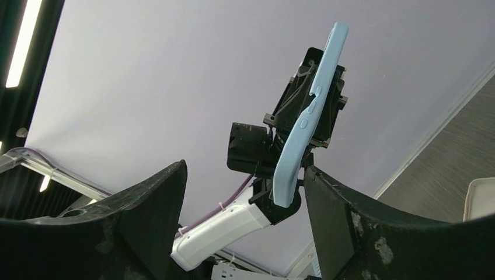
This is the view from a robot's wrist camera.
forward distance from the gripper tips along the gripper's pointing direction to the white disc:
White disc not found
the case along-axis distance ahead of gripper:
0.045 m
